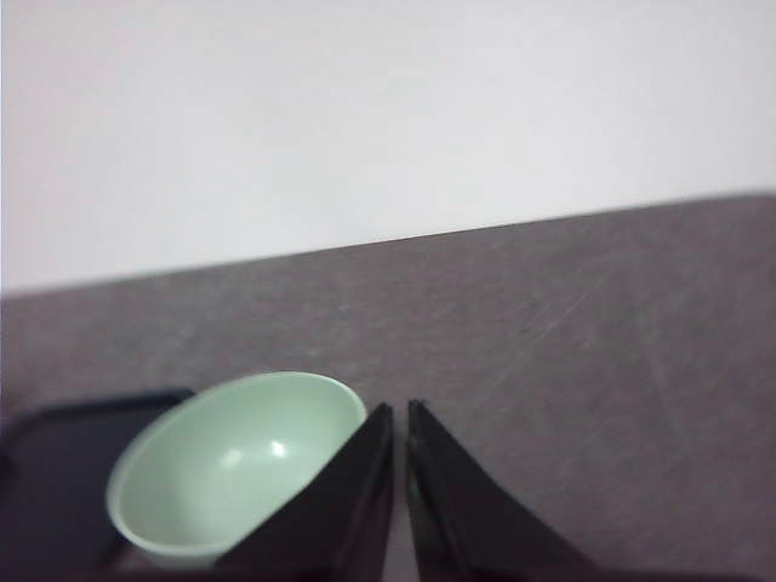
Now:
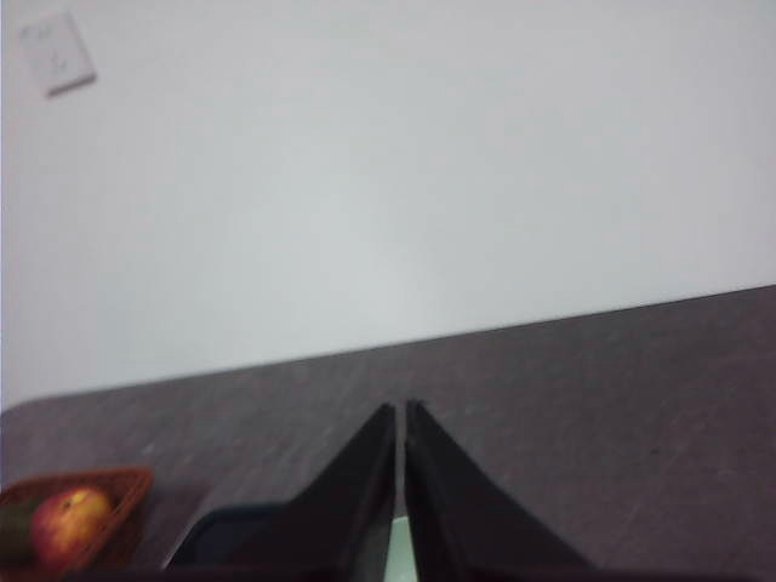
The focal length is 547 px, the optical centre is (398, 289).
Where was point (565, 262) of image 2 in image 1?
[452, 172]
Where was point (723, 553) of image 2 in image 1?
[585, 406]
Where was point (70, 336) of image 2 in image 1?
out of view
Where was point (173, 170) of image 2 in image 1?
[13, 38]
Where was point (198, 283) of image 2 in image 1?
[40, 178]
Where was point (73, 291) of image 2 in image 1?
out of view
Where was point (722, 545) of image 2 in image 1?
[584, 400]
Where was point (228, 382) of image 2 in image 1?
[75, 295]
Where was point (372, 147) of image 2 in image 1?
[250, 26]
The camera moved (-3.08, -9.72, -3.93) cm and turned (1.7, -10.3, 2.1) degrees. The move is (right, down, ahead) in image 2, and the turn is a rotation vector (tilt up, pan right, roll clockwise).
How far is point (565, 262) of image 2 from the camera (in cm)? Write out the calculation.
In image 1: (452, 172)
Lens distortion: small
With the camera's turn undone = (452, 172) rotated by (-1.7, 10.3, -2.1) degrees = (549, 181)
Shift in y = 181 - 262 = -81 px
Pixels from centre = 181 - 289 = -108 px
Depth = (focal length × move down - pixels from centre × move ahead) / shift = (547 × (-9.72) - (-108) × (-3.93)) / (-81) = (-5316.84 - 424.44) / (-81) = -5741.28 / (-81) = 70.9 cm
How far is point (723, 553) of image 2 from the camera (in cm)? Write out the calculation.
In image 1: (585, 406)
Lens distortion: small
With the camera's turn undone = (585, 406) rotated by (-1.7, 10.3, -2.1) degrees = (710, 424)
Shift in y = 424 - 553 = -129 px
Pixels from centre = 424 - 289 = 135 px
Depth = (focal length × move down - pixels from centre × move ahead) / shift = (547 × (-9.72) - 135 × (-3.93)) / (-129) = (-5316.84 - (-530.55)) / (-129) = -4786.29 / (-129) = 37.1 cm
